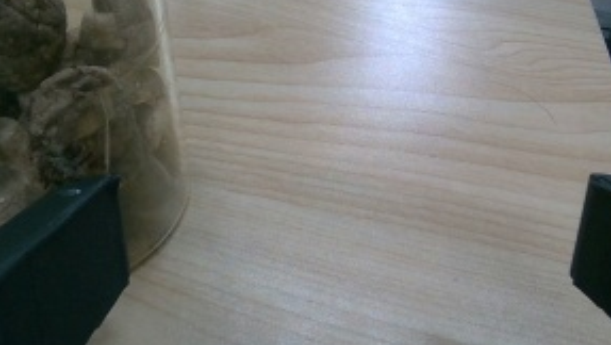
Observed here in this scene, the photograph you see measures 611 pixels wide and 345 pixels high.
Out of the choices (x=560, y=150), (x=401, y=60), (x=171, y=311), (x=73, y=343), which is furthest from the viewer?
(x=401, y=60)

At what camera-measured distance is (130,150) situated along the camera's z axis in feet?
0.317

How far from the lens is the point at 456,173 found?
15.1cm

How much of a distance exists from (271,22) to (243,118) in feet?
0.189

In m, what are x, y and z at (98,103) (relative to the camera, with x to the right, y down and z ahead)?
(-0.038, -0.013, 0.086)

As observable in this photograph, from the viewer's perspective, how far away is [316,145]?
0.152 m

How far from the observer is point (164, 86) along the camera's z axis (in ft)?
0.338

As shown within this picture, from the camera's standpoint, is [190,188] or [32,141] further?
[190,188]

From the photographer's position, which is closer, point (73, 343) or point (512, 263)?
point (73, 343)

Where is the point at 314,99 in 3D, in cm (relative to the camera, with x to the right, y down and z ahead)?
(0.3, -2.7, 16.6)

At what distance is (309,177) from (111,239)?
0.243 feet

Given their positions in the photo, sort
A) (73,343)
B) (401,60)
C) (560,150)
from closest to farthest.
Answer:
(73,343)
(560,150)
(401,60)

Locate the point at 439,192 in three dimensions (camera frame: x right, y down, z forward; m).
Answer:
(0.042, 0.006, 0.145)

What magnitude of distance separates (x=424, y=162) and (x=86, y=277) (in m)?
0.111

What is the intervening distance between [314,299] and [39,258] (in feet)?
0.240

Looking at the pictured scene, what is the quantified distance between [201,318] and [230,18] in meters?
0.127

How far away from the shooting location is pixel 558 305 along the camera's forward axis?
125 mm

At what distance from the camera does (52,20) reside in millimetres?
73

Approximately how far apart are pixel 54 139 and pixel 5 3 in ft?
0.080

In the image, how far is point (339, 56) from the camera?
18.3 cm

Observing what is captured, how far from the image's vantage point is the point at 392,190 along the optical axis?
144 mm

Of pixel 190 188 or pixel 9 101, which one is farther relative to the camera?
pixel 190 188

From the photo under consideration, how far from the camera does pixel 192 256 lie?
0.124m
